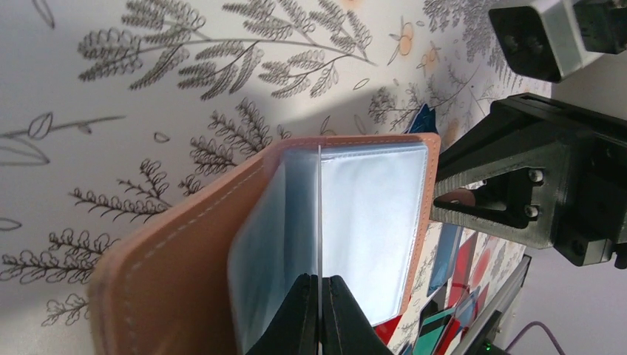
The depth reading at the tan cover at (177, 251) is 8.6 cm.
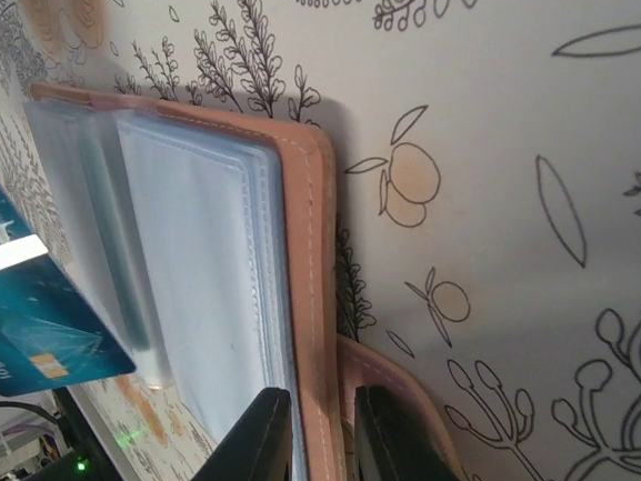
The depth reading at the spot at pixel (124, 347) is 16.4 cm.
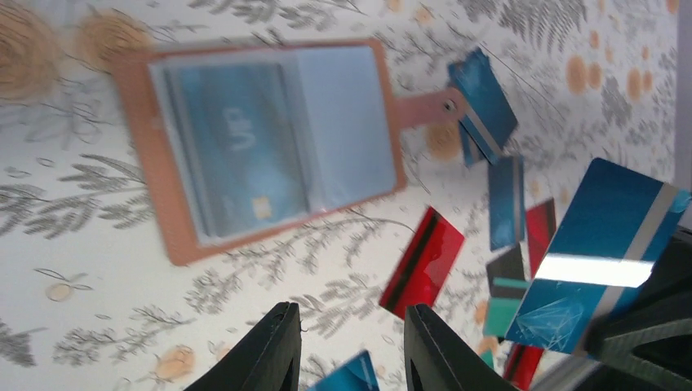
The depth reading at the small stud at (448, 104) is 27.3 cm.
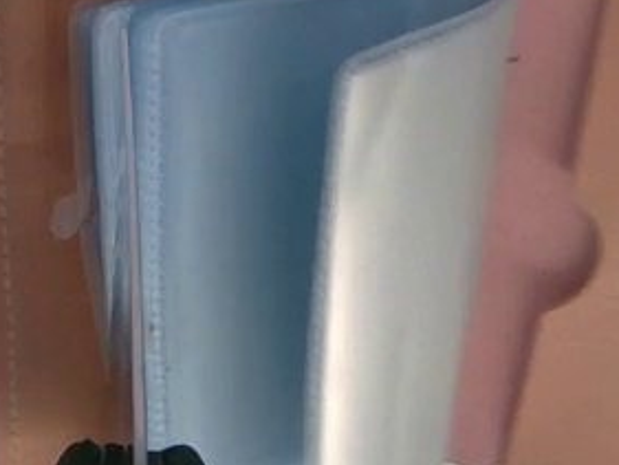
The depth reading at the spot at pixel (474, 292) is 16.9 cm.
